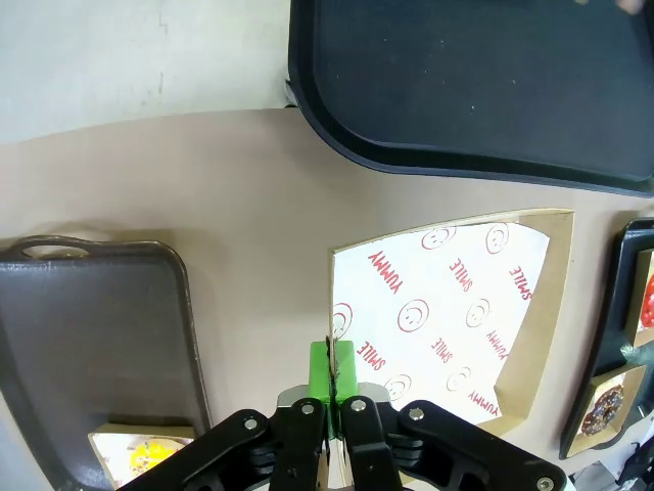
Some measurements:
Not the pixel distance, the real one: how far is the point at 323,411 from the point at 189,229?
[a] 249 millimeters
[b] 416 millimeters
a
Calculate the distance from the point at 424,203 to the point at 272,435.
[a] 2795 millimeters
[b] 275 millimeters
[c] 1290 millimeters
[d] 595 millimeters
b
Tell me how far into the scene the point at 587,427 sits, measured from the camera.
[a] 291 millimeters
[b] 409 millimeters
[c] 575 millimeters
b
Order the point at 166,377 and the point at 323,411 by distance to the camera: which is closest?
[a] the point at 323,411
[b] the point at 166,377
a
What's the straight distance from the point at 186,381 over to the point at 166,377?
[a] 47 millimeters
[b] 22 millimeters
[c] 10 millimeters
b
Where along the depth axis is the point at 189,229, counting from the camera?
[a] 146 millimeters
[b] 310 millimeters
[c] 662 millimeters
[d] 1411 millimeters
b
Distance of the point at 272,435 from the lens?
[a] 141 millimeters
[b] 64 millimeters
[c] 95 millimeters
c
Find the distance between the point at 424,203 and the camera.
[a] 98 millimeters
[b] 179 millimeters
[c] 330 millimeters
c
